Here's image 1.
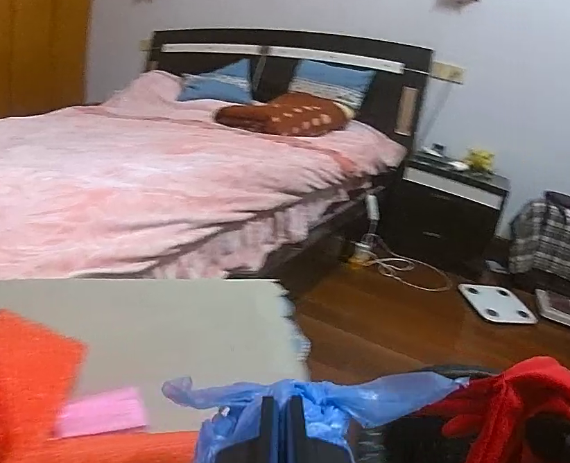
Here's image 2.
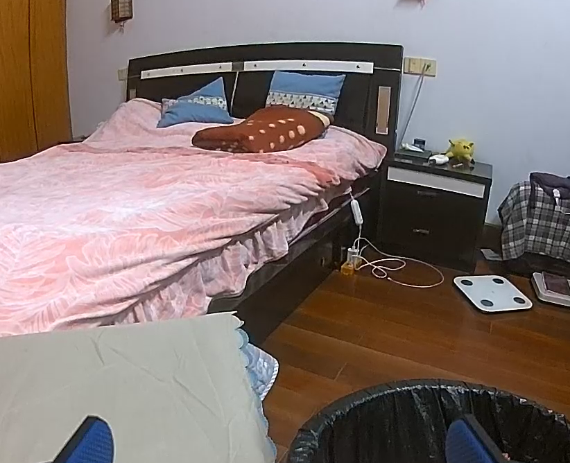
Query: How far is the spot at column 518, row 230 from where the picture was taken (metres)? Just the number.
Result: 1.78
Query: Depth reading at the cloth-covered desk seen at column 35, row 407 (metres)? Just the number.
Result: 0.40
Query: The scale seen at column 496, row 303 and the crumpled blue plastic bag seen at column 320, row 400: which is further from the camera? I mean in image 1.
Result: scale
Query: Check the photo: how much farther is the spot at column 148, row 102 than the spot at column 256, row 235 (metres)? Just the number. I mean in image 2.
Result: 1.41
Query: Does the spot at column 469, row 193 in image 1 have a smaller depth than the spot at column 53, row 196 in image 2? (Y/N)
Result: N
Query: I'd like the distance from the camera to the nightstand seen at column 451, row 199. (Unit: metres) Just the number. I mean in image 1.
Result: 1.82
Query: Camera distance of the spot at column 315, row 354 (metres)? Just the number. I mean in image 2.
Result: 1.31
